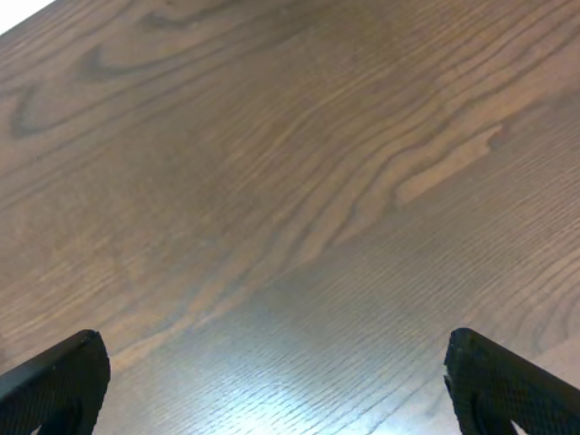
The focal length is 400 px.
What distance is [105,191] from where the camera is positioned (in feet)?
1.24

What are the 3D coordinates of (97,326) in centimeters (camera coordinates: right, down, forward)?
(-18.5, 10.5, 37.4)

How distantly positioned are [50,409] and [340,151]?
33.4cm

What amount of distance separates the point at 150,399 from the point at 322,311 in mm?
184

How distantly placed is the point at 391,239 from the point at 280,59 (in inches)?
7.86

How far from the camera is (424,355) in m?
0.37

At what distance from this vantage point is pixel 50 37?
1.253 ft

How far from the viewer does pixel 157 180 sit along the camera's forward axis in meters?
0.38

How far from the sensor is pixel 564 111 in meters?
0.38

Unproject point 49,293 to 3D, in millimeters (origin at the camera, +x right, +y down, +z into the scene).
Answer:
(-234, 74, 375)

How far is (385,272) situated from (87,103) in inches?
12.97

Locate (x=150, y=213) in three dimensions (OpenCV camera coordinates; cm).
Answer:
(-13.4, -0.4, 37.7)

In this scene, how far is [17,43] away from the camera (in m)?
0.38

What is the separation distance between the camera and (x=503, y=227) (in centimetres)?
37.5

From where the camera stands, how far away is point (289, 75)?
38.0cm

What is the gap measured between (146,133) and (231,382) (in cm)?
25.1

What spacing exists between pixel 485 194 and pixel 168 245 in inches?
11.81

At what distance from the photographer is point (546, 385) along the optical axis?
2.65 inches

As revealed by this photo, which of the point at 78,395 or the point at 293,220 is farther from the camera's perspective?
the point at 293,220
